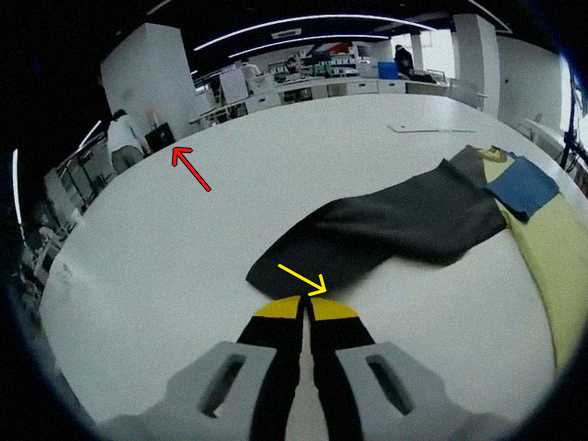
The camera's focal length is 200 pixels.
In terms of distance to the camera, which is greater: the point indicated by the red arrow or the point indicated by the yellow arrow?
the point indicated by the red arrow
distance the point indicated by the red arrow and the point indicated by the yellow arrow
Approximately 932 millimeters.
